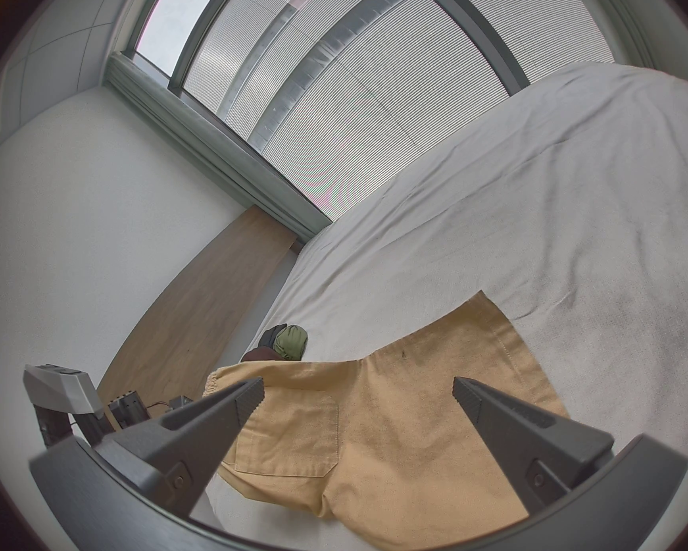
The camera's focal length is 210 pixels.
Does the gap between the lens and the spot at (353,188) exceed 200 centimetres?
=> no
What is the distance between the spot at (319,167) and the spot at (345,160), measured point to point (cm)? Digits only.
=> 17.6
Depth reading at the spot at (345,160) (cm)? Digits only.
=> 113.4
